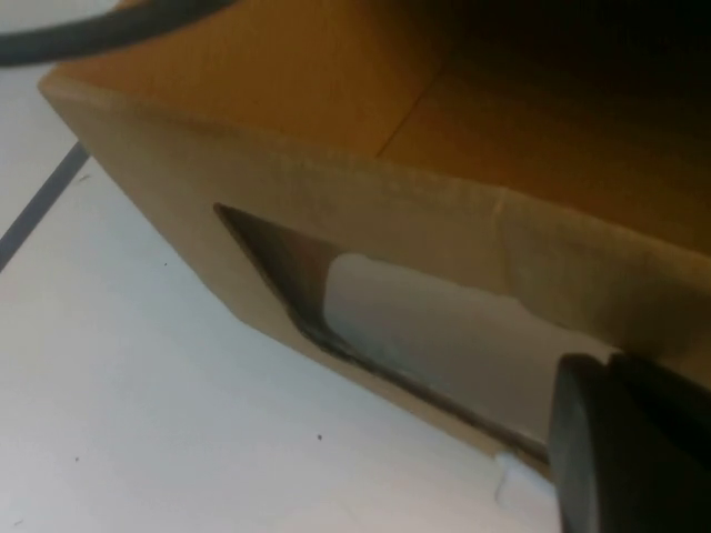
Prompt: Distance, pixel (x=699, y=420) to pixel (x=307, y=383)? Give it in cm. Round it.
Response: About 37 centimetres, straight-line.

Prompt: How far is it from pixel (x=300, y=394) over to pixel (x=672, y=458)? Give it in cm. Round it.
Response: That's roughly 38 centimetres.

Prompt: If I'm looking through this camera, how far away is pixel (x=112, y=505)? Give it in cm. Round it.
Response: About 44 centimetres from the camera.

Prompt: depth of pixel (x=699, y=420)
Give it in cm. Round it.
Response: 9 centimetres or so.

Prompt: how much deeper in the frame is pixel (x=300, y=394) than pixel (x=672, y=458)
Give it in cm. Round it.
Response: My estimate is 36 centimetres.

Prompt: What is the distance between pixel (x=638, y=475) and pixel (x=264, y=472), measured point to point? Give it in cm. Round it.
Response: Approximately 37 centimetres.

Prompt: checking depth order, pixel (x=307, y=383) or pixel (x=638, y=475) nearer the camera?
Response: The nearer one is pixel (x=638, y=475).

Prompt: What's the camera depth reading for pixel (x=264, y=472)? Give it in cm. Round it.
Response: The camera is 42 centimetres from pixel (x=264, y=472).

